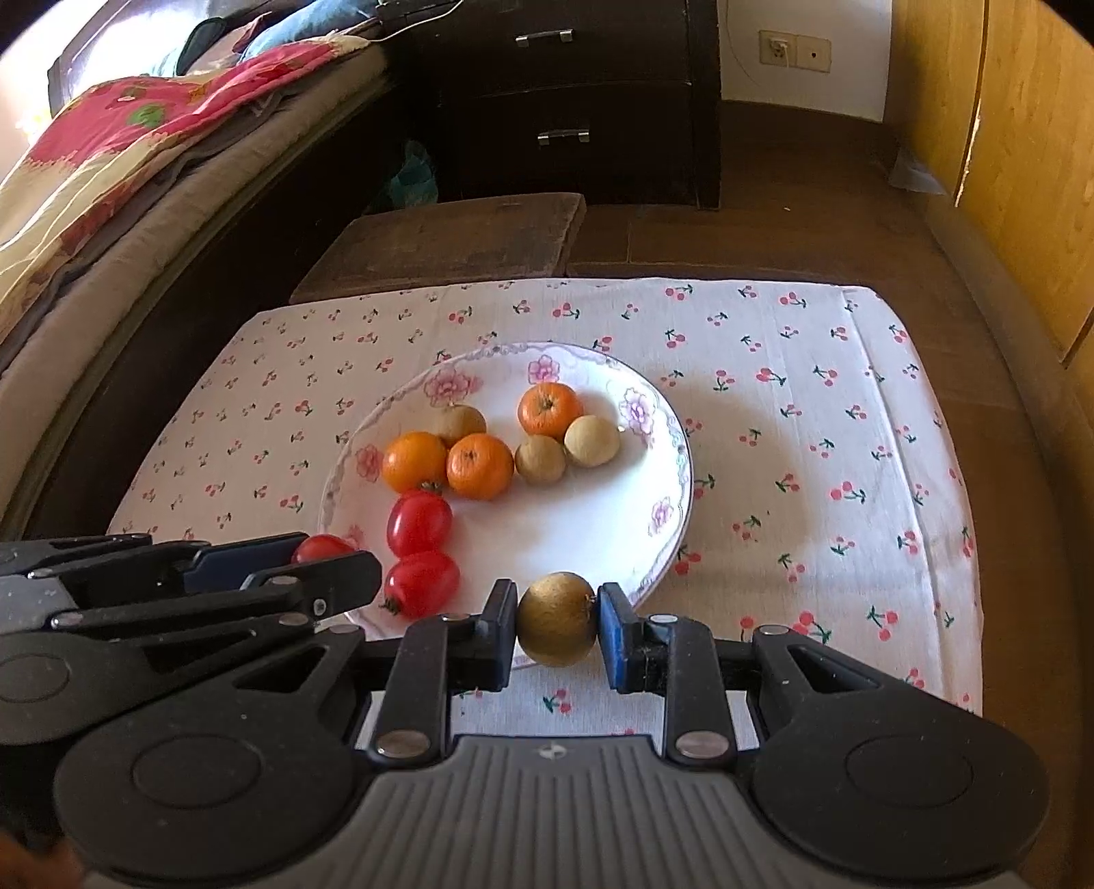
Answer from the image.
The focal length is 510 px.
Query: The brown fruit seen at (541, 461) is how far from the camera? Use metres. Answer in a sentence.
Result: I'd say 0.25 m.
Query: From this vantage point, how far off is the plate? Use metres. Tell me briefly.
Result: Roughly 0.25 m from the viewpoint.
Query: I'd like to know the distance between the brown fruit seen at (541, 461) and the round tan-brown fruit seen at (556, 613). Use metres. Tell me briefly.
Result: Somewhere around 0.13 m.
